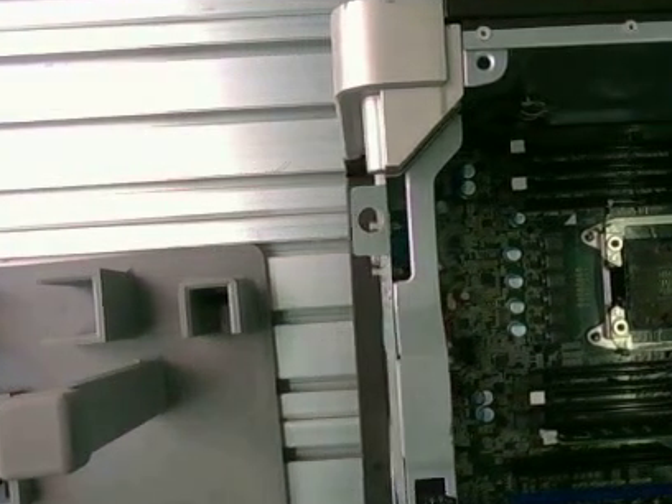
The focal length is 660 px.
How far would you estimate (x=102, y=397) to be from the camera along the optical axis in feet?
0.94

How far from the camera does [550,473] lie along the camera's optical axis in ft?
1.15

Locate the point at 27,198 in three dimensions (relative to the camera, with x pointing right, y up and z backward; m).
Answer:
(-0.181, 0.031, -0.395)

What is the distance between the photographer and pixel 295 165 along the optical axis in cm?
38.8

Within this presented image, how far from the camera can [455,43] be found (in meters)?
0.22

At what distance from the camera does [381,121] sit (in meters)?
0.22

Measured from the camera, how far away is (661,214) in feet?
1.17

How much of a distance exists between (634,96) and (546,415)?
0.17 meters

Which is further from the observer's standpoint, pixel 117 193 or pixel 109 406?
pixel 117 193

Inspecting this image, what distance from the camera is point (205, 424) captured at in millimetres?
376

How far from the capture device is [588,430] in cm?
34.5

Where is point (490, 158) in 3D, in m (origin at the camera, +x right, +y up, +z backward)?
(0.086, 0.051, -0.360)

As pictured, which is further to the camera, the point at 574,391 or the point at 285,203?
the point at 285,203

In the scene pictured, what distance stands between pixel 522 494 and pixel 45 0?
398mm

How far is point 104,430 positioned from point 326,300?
14.5 centimetres

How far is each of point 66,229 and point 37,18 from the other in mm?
127

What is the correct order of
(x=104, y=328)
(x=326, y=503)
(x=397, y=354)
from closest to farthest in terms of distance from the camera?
(x=397, y=354) < (x=104, y=328) < (x=326, y=503)

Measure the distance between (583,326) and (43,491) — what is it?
0.32 m

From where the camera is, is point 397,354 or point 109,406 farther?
point 109,406

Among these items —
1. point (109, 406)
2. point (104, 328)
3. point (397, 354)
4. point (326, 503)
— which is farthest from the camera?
point (326, 503)

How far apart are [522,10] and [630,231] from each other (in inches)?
7.35

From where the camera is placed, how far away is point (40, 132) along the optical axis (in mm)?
397

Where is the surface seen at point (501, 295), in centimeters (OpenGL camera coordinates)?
(9.2, -2.4, -35.7)
